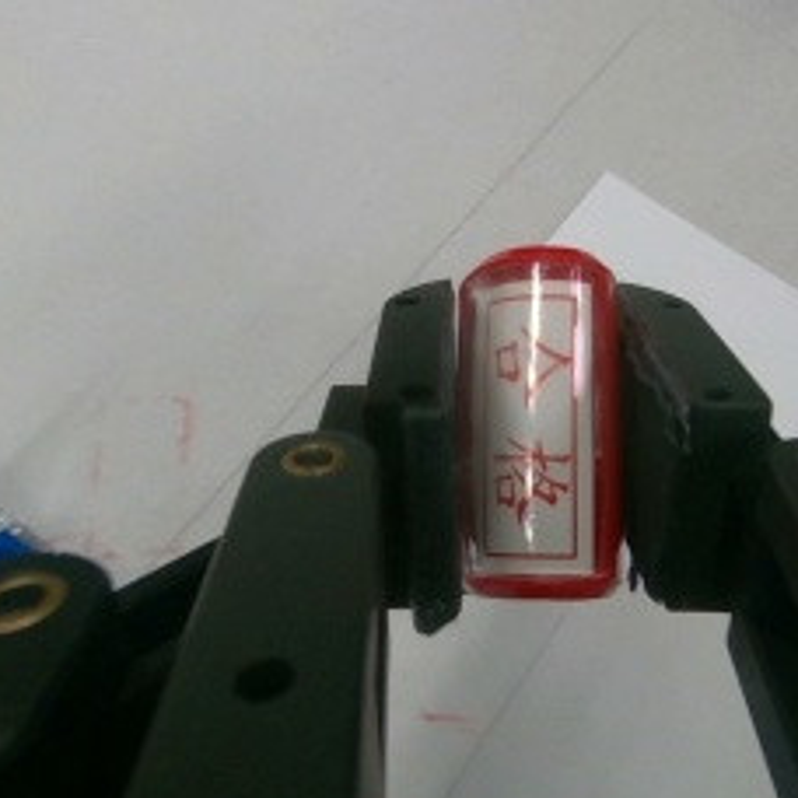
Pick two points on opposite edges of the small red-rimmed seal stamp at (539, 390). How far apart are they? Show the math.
Physical span ~ 4.7 cm
Edges: (539, 246), (539, 596)
Span in the image = 596 - 246 = 350 px
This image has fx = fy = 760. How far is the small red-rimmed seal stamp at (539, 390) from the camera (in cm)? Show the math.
Distance from the camera = focal length * physical span / span in the image = 760 * 4.7 / 350 = 10.2 cm
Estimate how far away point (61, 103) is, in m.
0.24
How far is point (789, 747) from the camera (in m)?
0.07
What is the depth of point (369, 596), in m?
0.06
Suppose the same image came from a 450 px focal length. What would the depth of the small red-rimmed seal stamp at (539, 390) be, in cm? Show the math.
Distance from the camera = focal length * physical span / span in the image = 450 * 4.7 / 350 = 6.0 cm
